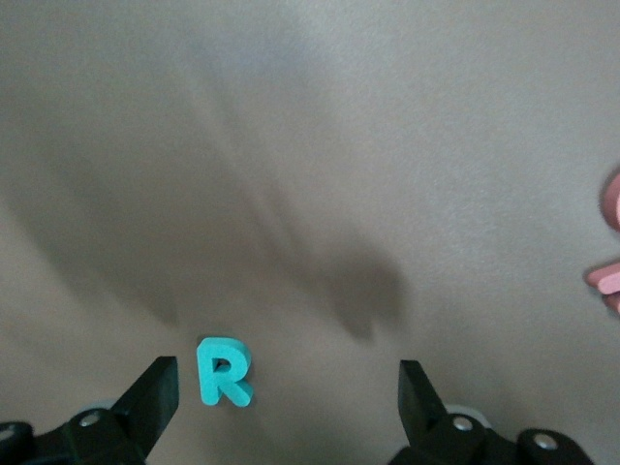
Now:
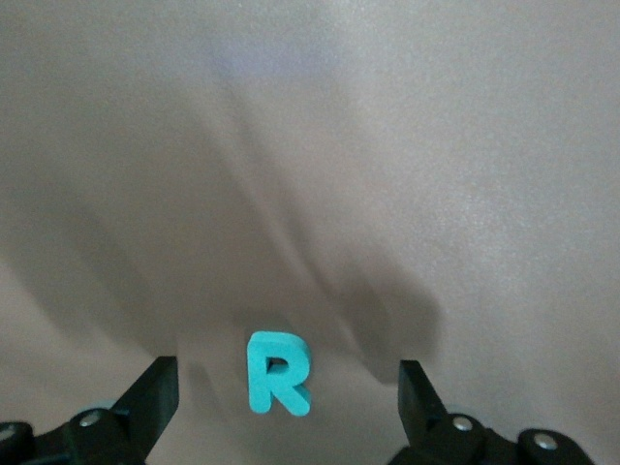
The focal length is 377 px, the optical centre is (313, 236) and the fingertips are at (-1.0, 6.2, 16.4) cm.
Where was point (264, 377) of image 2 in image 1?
[212, 375]
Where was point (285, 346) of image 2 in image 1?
[227, 349]
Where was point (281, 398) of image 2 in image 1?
[226, 392]
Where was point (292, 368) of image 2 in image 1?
[233, 366]
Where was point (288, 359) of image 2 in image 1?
[230, 360]
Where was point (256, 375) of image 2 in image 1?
[205, 373]
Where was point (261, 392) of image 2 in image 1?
[209, 388]
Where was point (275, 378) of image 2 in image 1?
[220, 375]
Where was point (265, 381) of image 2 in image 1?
[213, 378]
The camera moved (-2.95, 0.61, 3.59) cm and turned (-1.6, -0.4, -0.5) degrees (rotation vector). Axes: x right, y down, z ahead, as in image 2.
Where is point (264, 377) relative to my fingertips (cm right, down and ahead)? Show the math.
Same point in image 1: (212, 375)
Lens distortion: small
Without the rotation = (212, 375) rotated by (1.6, 0.4, 0.5) degrees = (215, 362)
Shift in x = 215 - 264 = -49 px
Pixels from centre = 215 - 313 = -98 px
Depth = (focal length * move right - pixels from centre * move ahead) / shift = (377 * (-2.95) - (-98) * 3.59) / (-49) = (-1112.15 - (-351.82)) / (-49) = -760.33 / (-49) = 15.5 cm
Right of the camera = (x - centre x) * depth / focal length = (264 - 313) * 15.5 / 377 = -2.0 cm
Down from the camera = (y - centre y) * depth / focal length = (377 - 236) * 15.5 / 377 = 5.8 cm
From the fingertips = (right, down, depth) - fingertips = (-2.0, 5.8, 15.5) - (-1.0, 6.2, 16.4) = (-1.0, -0.4, -0.9) cm
Between the fingers? yes
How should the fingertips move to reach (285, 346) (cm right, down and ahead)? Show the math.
Same point in image 1: (227, 349)
Lens distortion: small
Without the rotation = (227, 349) rotated by (1.6, 0.4, 0.5) degrees = (230, 337)
Shift in x = 230 - 285 = -55 px
Pixels from centre = 230 - 313 = -83 px
Depth = (focal length * move right - pixels from centre * move ahead) / shift = (377 * (-2.95) - (-83) * 3.59) / (-55) = (-1112.15 - (-297.97)) / (-55) = -814.18 / (-55) = 14.8 cm
Right of the camera = (x - centre x) * depth / focal length = (285 - 313) * 14.8 / 377 = -1.1 cm
Down from the camera = (y - centre y) * depth / focal length = (346 - 236) * 14.8 / 377 = 4.3 cm
From the fingertips = (right, down, depth) - fingertips = (-1.1, 4.3, 14.8) - (-1.0, 6.2, 16.4) = (-0.1, -1.9, -1.6) cm
Between the fingers? no
